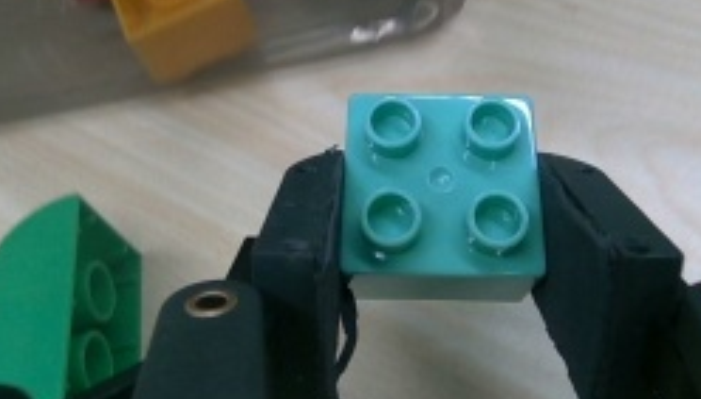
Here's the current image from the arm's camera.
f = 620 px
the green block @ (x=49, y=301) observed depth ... 121 millimeters.
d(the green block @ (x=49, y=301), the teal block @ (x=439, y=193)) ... 78 millimeters.
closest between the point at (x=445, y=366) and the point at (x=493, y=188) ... The point at (x=493, y=188).
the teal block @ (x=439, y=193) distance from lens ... 97 millimeters.
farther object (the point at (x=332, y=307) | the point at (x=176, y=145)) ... The point at (x=176, y=145).
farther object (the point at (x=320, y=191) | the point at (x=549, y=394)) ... The point at (x=549, y=394).
